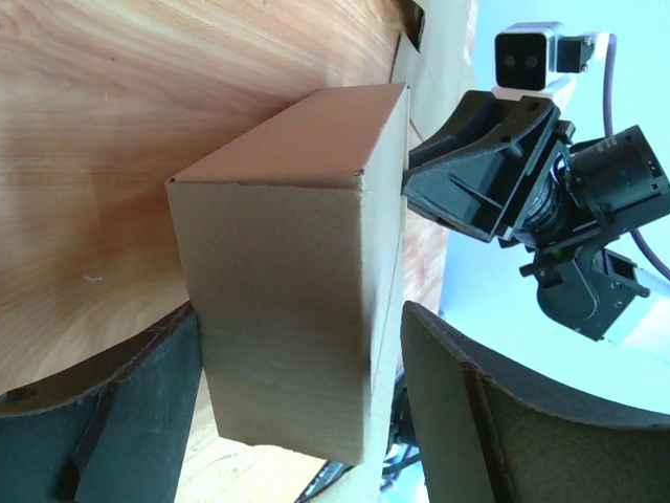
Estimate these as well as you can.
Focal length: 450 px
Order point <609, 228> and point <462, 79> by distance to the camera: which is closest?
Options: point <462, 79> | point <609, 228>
point <609, 228>
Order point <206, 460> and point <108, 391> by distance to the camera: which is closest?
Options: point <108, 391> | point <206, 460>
point <108, 391>
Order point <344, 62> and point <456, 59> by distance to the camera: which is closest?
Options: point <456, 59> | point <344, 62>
point <344, 62>
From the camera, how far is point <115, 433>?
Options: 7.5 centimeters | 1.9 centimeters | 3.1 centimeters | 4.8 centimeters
7.5 centimeters
